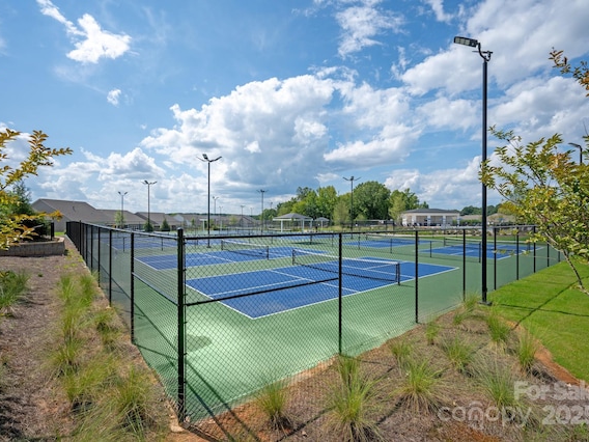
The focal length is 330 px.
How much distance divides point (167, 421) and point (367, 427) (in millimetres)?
2177

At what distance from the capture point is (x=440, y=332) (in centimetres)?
648

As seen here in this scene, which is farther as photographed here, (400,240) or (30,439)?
(400,240)

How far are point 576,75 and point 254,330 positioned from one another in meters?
6.54

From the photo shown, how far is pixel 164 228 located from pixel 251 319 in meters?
43.9

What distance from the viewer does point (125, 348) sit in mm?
5604

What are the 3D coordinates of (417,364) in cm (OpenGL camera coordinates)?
(177, -207, -476)

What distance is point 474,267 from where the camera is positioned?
1715 cm

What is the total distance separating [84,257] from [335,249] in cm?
1876

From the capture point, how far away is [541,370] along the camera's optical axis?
4.87m

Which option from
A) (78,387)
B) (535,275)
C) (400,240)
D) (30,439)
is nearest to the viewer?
(30,439)

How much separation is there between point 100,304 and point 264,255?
1347 cm

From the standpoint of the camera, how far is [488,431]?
3.54m

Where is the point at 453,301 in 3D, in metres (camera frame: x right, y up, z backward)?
(4.61, -2.34, -9.59)

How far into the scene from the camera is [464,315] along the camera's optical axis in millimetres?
7099

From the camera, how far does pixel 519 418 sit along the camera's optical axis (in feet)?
12.1

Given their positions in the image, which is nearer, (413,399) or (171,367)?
(413,399)

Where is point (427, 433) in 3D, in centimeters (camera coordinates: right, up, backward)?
(140, -223, -347)

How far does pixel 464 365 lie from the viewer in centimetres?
487

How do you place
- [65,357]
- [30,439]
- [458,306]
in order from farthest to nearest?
[458,306] → [65,357] → [30,439]

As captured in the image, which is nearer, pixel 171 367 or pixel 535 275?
pixel 171 367

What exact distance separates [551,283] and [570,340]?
6495 millimetres

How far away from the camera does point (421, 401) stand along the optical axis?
3922 millimetres
